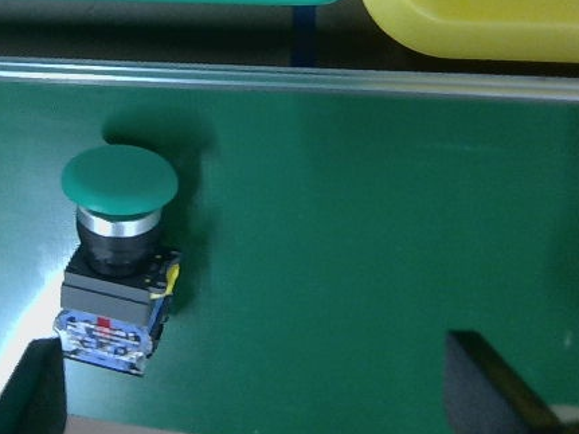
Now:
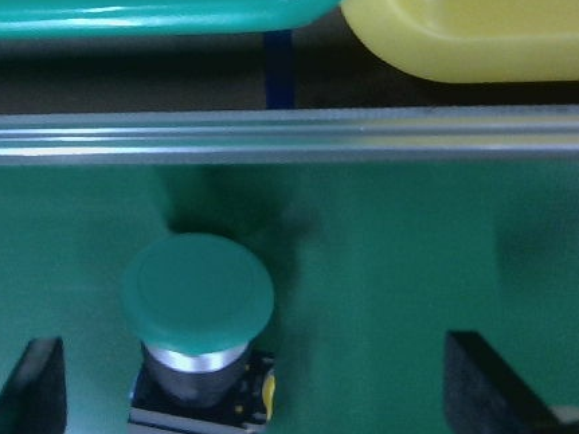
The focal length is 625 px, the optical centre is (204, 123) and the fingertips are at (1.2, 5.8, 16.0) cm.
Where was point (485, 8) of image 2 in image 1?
[474, 4]
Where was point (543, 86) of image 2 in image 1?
[522, 66]
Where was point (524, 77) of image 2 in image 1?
[505, 55]
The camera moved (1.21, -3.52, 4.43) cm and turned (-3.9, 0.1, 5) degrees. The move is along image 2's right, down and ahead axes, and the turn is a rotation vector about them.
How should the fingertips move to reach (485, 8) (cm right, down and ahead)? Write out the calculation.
In image 1: (474, 4)
Lens distortion: small
Corrected for the turn = (474, 4) rotated by (3.9, -0.1, -5) degrees = (464, -64)
Shift in y = -64 - 8 = -72 px
Pixels from centre = -64 - 123 = -187 px
Depth = (focal length * move down - pixels from centre * move ahead) / shift = (625 * (-3.52) - (-187) * 4.43) / (-72) = (-2200 - (-828.41)) / (-72) = -1371.59 / (-72) = 19.0 cm
Right of the camera = (x - centre x) * depth / focal length = (485 - 204) * 19.0 / 625 = 8.5 cm
Down from the camera = (y - centre y) * depth / focal length = (8 - 123) * 19.0 / 625 = -3.5 cm
From the fingertips = (right, down, depth) - fingertips = (8.5, -3.5, 19.0) - (1.2, 5.8, 16.0) = (7.3, -9.3, 3.0) cm
Between the fingers? no
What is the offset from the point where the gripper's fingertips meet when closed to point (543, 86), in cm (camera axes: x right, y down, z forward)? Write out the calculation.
In image 1: (522, 66)
Lens distortion: small
Corrected for the turn = (522, 66) rotated by (3.9, -0.1, -5) degrees = (516, -5)
Shift in y = -5 - 86 = -91 px
Pixels from centre = -5 - 123 = -128 px
Depth = (focal length * move down - pixels from centre * move ahead) / shift = (625 * (-3.52) - (-128) * 4.43) / (-91) = (-2200 - (-567.04)) / (-91) = -1632.96 / (-91) = 17.9 cm
Right of the camera = (x - centre x) * depth / focal length = (543 - 204) * 17.9 / 625 = 9.7 cm
Down from the camera = (y - centre y) * depth / focal length = (86 - 123) * 17.9 / 625 = -1.1 cm
From the fingertips = (right, down, depth) - fingertips = (9.7, -1.1, 17.9) - (1.2, 5.8, 16.0) = (8.5, -6.9, 1.9) cm
Between the fingers? no
